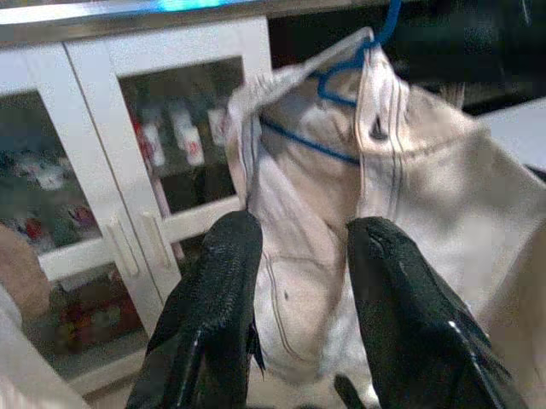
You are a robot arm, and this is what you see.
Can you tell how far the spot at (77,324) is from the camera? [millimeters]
about 939 millimeters
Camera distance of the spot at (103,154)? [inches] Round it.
about 25 inches
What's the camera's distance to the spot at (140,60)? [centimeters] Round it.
about 59 centimeters
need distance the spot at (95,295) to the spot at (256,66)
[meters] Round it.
about 0.69 meters
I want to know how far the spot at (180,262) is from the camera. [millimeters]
about 828 millimeters
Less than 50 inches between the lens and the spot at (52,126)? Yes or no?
yes
